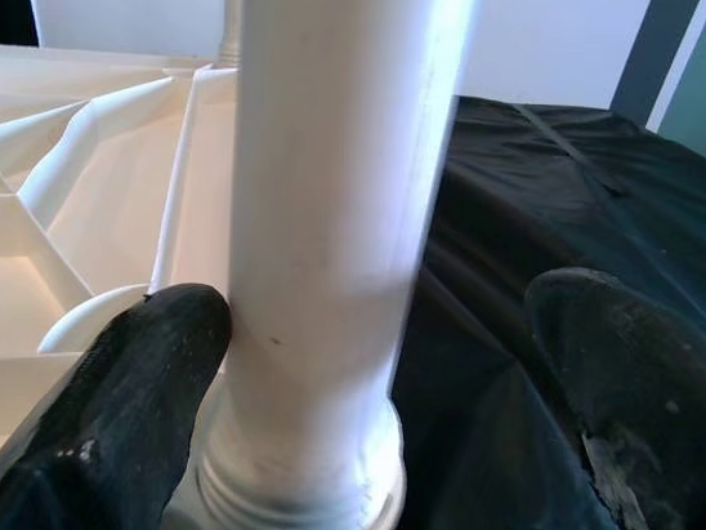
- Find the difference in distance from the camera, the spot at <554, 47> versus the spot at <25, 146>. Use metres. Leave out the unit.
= 0.385
